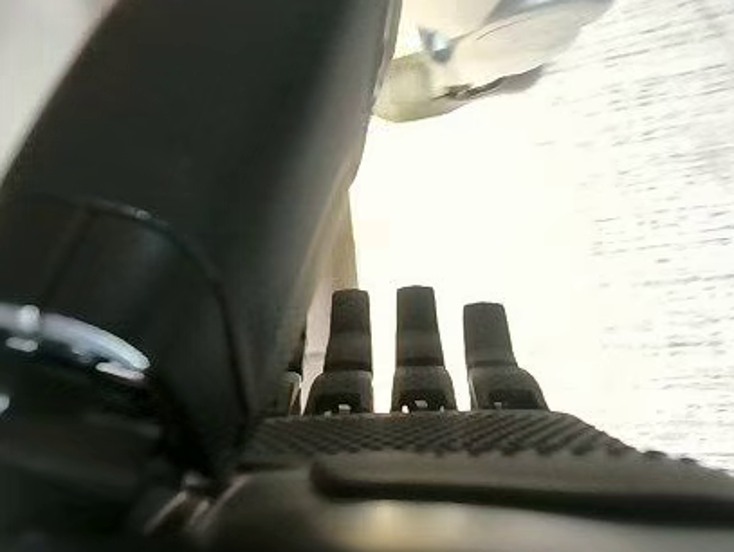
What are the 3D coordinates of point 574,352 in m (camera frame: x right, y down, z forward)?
(0.233, 0.086, 0.622)

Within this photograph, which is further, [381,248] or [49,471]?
[381,248]

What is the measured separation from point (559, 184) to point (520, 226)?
5.9 centimetres

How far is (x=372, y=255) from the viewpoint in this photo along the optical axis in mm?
667

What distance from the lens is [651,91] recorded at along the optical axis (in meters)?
0.55

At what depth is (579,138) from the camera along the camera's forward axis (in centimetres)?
57.4

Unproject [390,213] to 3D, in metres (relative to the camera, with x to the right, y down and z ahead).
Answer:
(0.028, -0.075, 0.648)

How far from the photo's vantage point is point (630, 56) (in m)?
0.55

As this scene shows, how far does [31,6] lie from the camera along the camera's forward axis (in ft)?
1.21

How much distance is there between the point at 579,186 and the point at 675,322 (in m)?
0.17

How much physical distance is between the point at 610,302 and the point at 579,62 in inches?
9.94

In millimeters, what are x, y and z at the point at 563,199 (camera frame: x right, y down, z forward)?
(210, -83, 592)

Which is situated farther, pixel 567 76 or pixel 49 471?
pixel 567 76

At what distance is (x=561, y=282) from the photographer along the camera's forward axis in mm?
610

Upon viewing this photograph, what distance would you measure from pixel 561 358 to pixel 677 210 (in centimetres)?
19.5

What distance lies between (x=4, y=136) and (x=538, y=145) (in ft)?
1.60

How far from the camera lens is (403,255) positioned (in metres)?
0.66

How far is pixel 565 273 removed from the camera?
1.991ft

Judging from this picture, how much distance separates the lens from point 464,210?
0.62m

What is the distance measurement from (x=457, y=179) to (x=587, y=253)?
0.16 meters
